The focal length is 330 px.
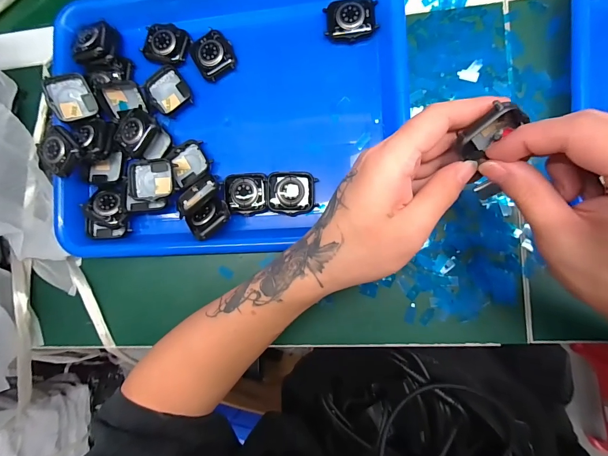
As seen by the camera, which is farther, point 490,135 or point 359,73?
point 359,73

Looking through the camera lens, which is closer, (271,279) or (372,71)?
(271,279)

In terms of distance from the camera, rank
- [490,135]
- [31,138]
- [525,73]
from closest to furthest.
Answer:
[490,135]
[525,73]
[31,138]

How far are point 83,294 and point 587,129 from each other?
1.326 ft

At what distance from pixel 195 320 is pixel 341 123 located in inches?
8.36

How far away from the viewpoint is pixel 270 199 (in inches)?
11.66

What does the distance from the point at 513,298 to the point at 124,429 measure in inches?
13.02

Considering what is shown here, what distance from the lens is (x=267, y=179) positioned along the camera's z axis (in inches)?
11.88

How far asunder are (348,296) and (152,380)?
0.569 ft

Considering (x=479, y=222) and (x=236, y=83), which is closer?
(x=479, y=222)

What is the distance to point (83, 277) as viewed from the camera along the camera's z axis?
334 mm

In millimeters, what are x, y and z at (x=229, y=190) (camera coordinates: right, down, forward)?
(-69, -35, 306)

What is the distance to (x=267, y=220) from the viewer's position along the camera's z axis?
1.023ft

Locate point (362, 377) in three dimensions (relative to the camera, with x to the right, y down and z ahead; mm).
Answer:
(75, 191, 417)

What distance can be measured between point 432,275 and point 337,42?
0.230 m

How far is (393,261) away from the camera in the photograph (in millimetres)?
189

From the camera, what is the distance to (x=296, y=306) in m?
0.218

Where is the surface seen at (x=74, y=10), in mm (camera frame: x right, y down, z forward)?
(-223, -211, 319)

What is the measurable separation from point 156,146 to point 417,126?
0.824 ft

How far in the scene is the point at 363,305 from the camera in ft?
0.975

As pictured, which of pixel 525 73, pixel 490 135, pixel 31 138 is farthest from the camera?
pixel 31 138

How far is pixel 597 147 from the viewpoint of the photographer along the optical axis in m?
0.144

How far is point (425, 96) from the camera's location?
0.297 meters
